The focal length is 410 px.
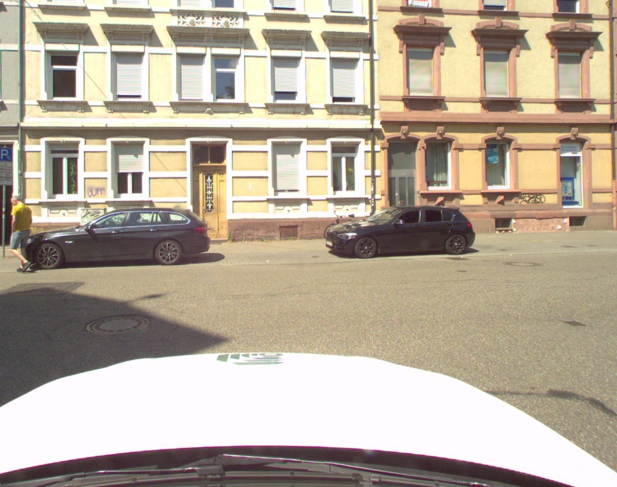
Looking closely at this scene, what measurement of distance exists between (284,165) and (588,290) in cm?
1067

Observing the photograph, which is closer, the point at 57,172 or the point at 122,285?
the point at 122,285

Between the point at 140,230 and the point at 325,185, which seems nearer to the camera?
the point at 140,230

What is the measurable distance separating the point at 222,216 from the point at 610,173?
16.5m

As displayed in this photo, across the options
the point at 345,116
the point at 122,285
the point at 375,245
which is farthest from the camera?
the point at 345,116

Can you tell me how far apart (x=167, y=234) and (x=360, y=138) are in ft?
30.5

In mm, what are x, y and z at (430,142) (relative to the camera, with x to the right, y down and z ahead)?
(4850, -4151, 17354)

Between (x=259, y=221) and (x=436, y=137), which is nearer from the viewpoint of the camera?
(x=259, y=221)

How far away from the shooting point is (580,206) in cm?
1938

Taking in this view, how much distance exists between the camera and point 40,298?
607 cm

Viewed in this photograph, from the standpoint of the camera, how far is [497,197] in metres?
18.0

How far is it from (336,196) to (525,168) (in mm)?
8178

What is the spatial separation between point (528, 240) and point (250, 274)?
11.1m

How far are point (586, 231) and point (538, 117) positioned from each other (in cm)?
498

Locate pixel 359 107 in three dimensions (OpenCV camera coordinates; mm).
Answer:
(1924, -5314, 16099)

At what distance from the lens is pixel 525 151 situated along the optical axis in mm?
18203

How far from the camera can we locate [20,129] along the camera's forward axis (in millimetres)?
12793

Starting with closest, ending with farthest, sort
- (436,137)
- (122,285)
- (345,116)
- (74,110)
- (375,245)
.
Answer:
(122,285) → (375,245) → (74,110) → (345,116) → (436,137)

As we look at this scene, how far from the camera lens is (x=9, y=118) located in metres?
12.7

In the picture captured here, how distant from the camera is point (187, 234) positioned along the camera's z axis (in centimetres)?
1027

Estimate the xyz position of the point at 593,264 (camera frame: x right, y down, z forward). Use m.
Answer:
(6.20, 0.39, 10.28)

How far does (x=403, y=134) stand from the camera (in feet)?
54.9

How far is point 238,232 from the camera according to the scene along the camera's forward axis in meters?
15.2
